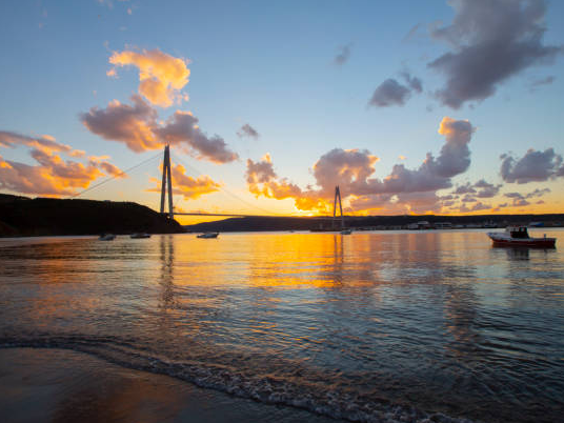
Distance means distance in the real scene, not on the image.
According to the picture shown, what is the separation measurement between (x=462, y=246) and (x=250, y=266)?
35.1 meters

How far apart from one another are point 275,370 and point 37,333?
19.8 feet

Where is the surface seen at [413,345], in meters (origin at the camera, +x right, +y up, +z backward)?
(2.70, -2.78, -6.82)

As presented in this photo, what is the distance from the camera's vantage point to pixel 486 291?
1312cm

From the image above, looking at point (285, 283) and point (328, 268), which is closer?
point (285, 283)

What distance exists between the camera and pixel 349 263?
25253 millimetres

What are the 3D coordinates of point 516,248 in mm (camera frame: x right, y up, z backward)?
(28093, -4572, -39963)

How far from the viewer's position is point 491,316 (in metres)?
9.38

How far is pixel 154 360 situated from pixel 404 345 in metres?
4.95

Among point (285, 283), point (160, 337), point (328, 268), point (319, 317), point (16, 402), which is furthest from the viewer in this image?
point (328, 268)

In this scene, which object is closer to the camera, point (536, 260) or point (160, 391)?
point (160, 391)

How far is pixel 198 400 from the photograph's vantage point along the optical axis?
4.61 m

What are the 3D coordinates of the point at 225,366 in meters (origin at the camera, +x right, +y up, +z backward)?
(-0.98, -2.72, -5.72)

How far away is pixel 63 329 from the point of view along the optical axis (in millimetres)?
7939

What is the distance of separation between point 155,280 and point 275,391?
13.4 meters

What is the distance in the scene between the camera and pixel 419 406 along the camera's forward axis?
4.41 meters

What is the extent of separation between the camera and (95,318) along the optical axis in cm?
908

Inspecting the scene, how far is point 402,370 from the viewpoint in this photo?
5546 millimetres

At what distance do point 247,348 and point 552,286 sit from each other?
46.8 ft

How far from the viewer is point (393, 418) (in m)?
4.19

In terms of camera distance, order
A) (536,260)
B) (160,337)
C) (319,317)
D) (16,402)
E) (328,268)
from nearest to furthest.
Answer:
(16,402) < (160,337) < (319,317) < (328,268) < (536,260)

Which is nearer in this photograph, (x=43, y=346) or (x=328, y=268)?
(x=43, y=346)

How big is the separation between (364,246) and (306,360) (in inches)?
1804
